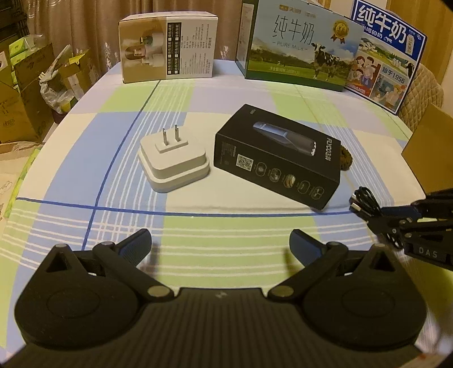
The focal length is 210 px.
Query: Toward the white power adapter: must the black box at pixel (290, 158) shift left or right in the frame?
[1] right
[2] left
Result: 2
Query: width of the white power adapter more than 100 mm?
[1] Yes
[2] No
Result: 2
